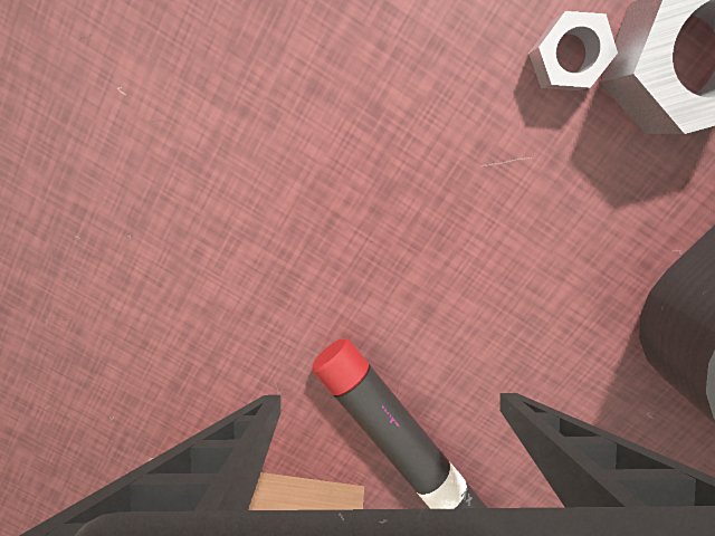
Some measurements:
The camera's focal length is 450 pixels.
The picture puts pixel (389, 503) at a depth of 19 cm.
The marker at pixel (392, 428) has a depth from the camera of 16 cm.
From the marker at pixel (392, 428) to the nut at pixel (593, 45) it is 14 cm.
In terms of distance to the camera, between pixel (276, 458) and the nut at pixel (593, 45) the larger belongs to pixel (276, 458).
